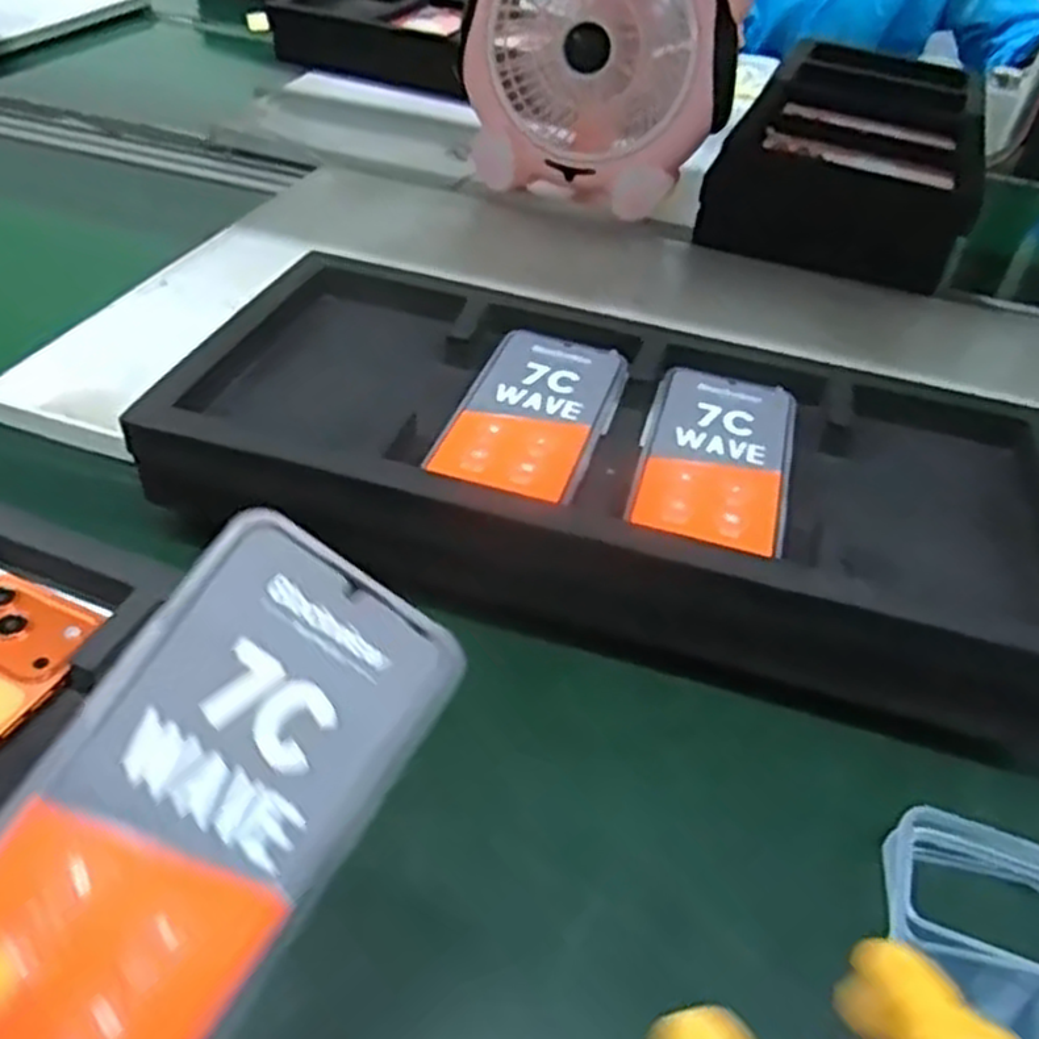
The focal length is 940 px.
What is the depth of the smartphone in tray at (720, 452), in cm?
51.3
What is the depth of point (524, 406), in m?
0.527
